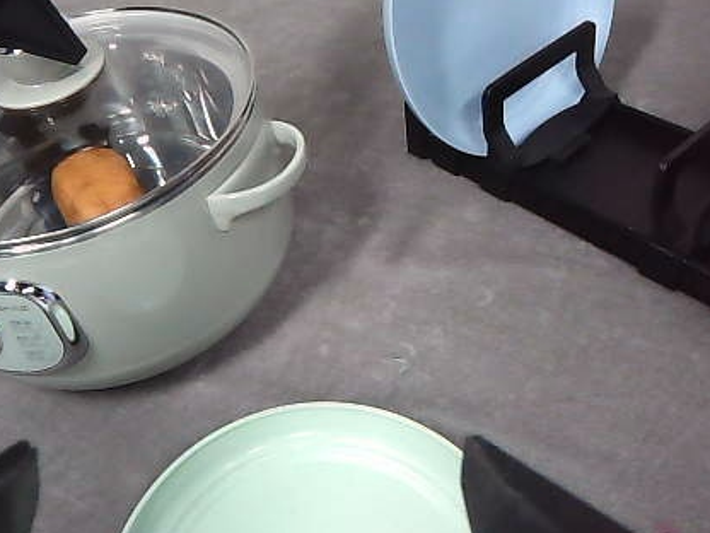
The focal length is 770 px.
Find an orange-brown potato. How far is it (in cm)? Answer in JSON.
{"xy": [93, 180], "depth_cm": 48.1}
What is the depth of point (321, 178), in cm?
59.4
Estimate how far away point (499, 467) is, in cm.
11.4
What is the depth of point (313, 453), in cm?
41.4
